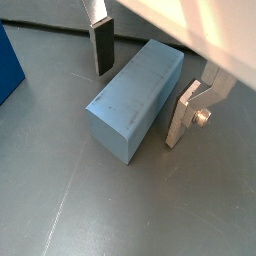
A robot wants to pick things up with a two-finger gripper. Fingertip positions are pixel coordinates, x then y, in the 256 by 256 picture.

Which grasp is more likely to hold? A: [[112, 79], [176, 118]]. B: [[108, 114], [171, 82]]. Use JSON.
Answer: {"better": "A", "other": "too_narrow"}

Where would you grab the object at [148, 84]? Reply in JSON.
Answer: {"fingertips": [[94, 95], [187, 106]]}

